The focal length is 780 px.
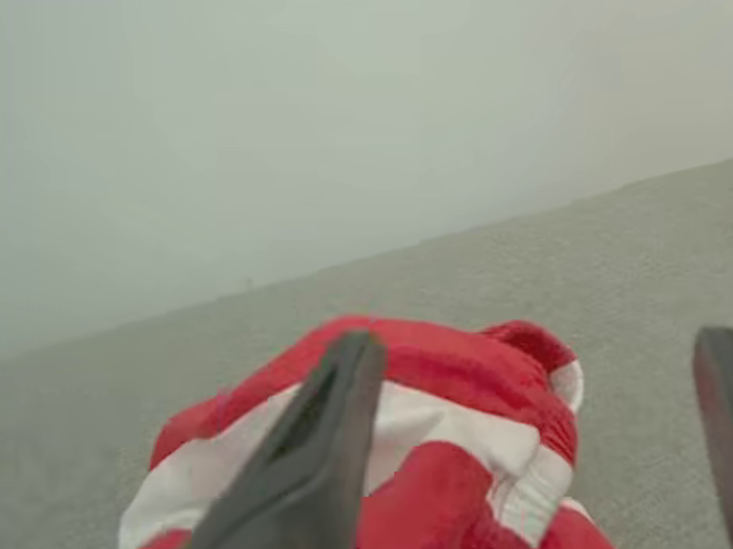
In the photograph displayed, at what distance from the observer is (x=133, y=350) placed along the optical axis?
38.4cm

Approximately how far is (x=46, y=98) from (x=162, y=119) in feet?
0.236

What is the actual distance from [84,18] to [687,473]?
0.452 meters

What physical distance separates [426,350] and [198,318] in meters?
0.251

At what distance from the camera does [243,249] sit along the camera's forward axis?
63.8 cm

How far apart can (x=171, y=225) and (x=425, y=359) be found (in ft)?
1.502

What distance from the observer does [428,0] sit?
2.044 ft

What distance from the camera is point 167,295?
2.045ft

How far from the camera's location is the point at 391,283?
0.426 meters

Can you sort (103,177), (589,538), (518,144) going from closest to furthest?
(589,538)
(103,177)
(518,144)

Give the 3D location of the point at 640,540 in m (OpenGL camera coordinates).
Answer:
(0.089, -0.088, -0.248)

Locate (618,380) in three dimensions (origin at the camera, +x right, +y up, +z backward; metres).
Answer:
(0.106, -0.046, -0.323)

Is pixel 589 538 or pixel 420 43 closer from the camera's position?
pixel 589 538

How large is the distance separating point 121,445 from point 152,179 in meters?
0.304

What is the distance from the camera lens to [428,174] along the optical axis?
0.691 meters

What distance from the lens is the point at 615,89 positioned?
75.4 centimetres

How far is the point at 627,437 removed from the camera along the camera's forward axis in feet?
0.954

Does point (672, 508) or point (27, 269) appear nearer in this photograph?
point (672, 508)

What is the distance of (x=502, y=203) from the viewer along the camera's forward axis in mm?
742

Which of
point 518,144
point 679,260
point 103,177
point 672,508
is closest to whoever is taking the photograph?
point 672,508

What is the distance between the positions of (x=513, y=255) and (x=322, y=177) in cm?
23.8

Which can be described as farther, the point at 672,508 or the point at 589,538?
the point at 672,508

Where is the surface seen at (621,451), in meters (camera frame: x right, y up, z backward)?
(0.094, -0.067, -0.285)
